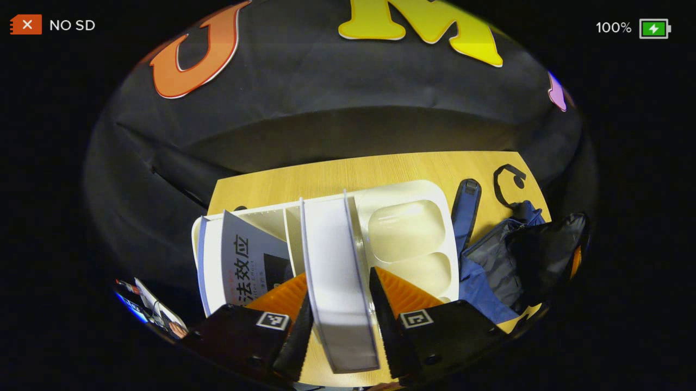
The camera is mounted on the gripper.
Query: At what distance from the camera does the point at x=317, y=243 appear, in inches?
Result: 4.3 in
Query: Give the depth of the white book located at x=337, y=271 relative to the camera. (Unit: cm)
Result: 9.9 cm
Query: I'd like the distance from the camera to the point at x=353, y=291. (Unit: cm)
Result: 9.2 cm
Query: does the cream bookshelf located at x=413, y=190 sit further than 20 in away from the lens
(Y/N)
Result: N
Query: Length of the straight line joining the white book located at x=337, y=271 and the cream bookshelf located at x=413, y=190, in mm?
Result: 146 mm
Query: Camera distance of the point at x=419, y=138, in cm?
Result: 39.9 cm
